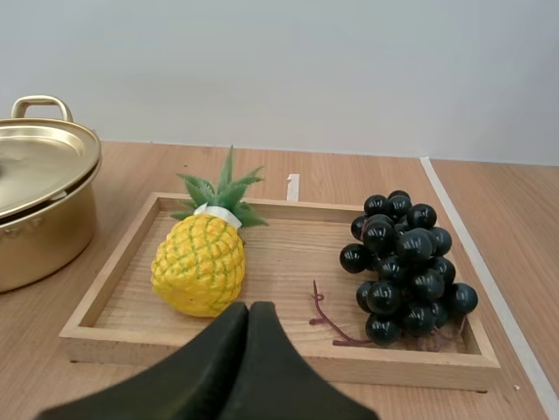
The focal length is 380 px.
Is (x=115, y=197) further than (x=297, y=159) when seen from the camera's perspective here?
No

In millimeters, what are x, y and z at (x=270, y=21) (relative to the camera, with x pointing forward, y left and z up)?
(400, 9, 199)

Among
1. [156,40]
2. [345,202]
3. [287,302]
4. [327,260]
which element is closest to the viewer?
[287,302]

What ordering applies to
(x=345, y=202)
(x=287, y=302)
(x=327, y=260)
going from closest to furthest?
(x=287, y=302) → (x=327, y=260) → (x=345, y=202)

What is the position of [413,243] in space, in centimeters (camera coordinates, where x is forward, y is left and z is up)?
(22.1, -7.9, -2.0)

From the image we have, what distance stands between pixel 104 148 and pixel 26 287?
233 mm

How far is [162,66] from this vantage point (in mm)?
437

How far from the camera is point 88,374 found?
0.233 meters

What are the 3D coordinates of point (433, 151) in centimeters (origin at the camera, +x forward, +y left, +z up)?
(47.0, -19.5, 7.3)

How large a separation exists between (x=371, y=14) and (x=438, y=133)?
16.2cm

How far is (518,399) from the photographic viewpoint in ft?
0.723

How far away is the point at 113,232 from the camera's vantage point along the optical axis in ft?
1.130

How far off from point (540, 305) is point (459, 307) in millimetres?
102

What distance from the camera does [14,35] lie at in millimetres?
430

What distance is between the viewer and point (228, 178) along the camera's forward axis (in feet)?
1.005

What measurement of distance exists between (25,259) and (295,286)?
0.630 feet

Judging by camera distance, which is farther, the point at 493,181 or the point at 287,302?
the point at 493,181

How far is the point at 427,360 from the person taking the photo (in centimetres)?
21.6

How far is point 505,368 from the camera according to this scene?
0.237 m

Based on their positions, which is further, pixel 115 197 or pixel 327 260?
pixel 115 197

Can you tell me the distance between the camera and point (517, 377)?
232mm

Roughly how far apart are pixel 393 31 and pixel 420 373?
338 millimetres

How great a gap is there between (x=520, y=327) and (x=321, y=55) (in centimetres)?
32.4
